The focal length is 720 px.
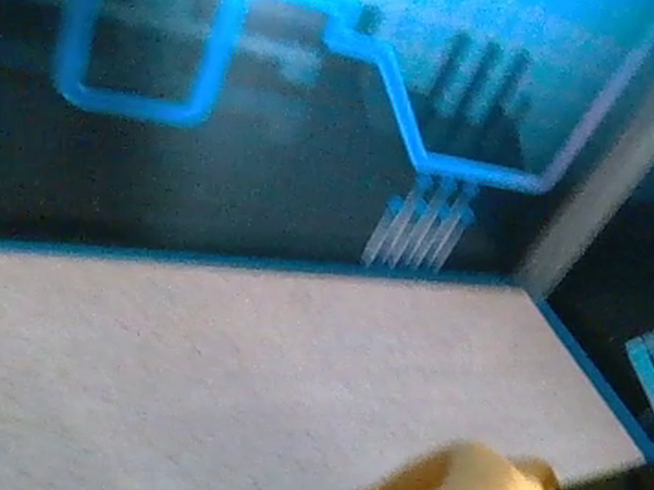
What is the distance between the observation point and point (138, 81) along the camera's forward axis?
0.628 meters

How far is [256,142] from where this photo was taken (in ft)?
2.336

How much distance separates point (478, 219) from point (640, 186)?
211 millimetres

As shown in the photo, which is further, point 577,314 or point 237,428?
point 577,314

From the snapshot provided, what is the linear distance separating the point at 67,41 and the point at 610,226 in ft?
2.266

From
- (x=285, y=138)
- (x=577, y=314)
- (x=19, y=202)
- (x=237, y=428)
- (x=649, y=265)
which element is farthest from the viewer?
(x=577, y=314)

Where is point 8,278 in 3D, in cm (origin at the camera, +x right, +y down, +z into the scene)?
(-27.5, 2.9, 62.7)

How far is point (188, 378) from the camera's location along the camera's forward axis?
0.617 meters

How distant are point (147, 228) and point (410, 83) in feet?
0.990

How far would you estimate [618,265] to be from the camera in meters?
0.922

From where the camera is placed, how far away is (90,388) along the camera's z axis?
1.870 feet

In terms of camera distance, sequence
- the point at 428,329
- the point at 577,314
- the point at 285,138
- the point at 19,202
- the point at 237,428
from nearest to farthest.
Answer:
the point at 237,428
the point at 19,202
the point at 285,138
the point at 428,329
the point at 577,314

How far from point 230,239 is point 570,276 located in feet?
1.604

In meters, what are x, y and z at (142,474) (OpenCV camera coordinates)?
(-0.138, 0.172, 0.526)

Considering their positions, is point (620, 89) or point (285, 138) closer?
point (285, 138)

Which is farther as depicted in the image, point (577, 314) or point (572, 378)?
point (577, 314)

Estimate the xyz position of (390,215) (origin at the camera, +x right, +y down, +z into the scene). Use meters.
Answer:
(0.075, -0.033, 0.850)

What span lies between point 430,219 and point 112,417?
467mm

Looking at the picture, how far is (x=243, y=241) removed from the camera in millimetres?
792

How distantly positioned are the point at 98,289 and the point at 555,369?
54.5 centimetres

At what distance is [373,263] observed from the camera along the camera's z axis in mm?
894

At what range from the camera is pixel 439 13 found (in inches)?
27.24

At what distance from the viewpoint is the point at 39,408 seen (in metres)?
0.536
